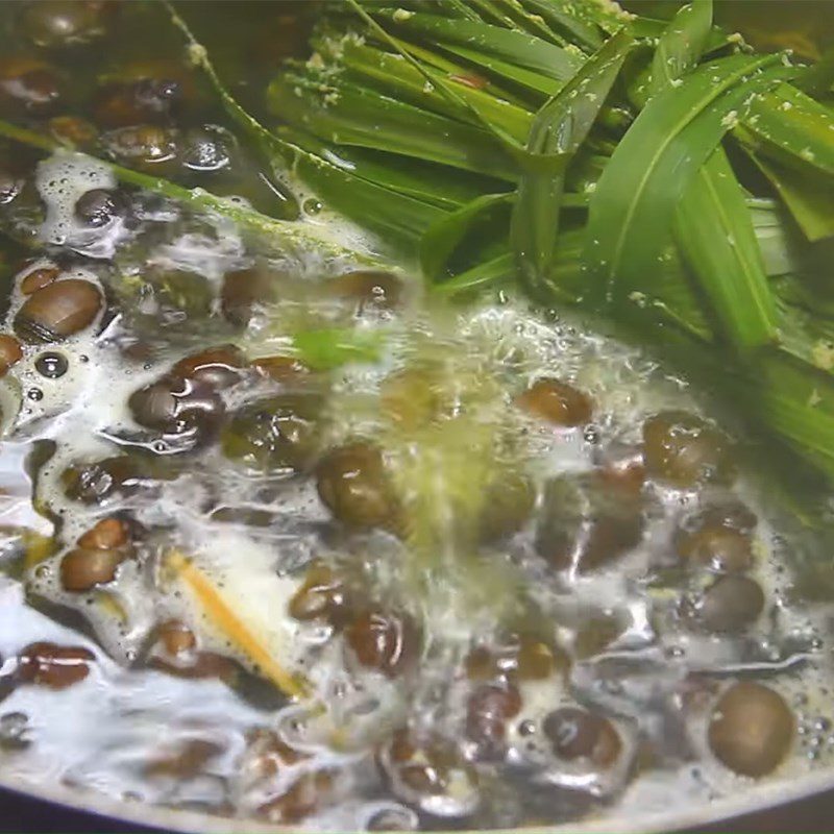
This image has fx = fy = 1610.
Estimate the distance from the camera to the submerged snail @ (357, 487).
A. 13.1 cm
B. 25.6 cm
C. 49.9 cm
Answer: C.
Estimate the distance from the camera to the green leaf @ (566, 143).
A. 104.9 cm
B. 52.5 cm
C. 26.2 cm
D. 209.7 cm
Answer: B.
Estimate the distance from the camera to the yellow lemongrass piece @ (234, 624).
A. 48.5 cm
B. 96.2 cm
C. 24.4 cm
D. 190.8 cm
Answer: A.
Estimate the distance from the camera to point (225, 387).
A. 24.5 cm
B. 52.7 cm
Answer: B.
